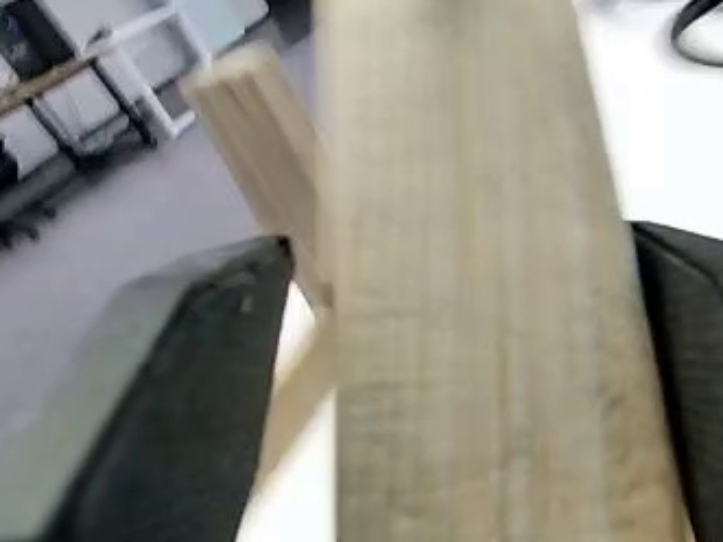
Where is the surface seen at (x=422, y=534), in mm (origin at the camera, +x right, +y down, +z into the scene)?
(7, 29, 75)

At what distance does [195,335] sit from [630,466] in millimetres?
49

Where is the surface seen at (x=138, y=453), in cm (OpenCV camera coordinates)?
(-2.0, 1.6, 6.1)

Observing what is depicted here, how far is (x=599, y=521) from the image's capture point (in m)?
0.072

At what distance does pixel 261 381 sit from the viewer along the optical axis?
89 millimetres

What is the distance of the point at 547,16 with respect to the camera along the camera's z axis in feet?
0.305

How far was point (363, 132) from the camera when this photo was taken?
9.2 centimetres

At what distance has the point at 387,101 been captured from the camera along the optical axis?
9.2 centimetres

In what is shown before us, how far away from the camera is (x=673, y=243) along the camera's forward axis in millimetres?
81

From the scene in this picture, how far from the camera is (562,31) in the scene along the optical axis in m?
0.092

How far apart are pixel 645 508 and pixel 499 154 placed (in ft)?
0.150

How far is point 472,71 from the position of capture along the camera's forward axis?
92 millimetres

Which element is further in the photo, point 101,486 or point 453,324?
point 453,324

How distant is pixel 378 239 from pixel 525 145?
2.4cm

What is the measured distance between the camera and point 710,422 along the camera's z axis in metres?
0.070

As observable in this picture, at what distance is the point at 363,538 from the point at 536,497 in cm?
2.0

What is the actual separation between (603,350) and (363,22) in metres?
0.058

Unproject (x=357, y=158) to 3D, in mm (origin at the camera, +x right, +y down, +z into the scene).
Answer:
(-1, -16, 91)
